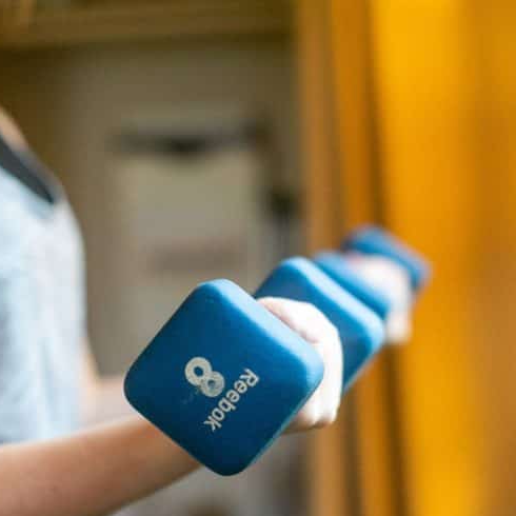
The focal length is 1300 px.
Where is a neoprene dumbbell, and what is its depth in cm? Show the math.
Location: (243, 363)
Edge pixels: (149, 419), (355, 299)
Apparent size = √((355 − 149)² + (419 − 299)²) = 238 px
Real size ≈ 11.5 cm
Distance from the camera = focal length × real size / apparent size = 1300 × 11.5 / 238 = 62.8 cm
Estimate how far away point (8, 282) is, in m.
0.773
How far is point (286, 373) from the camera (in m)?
0.612
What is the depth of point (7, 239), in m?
0.770
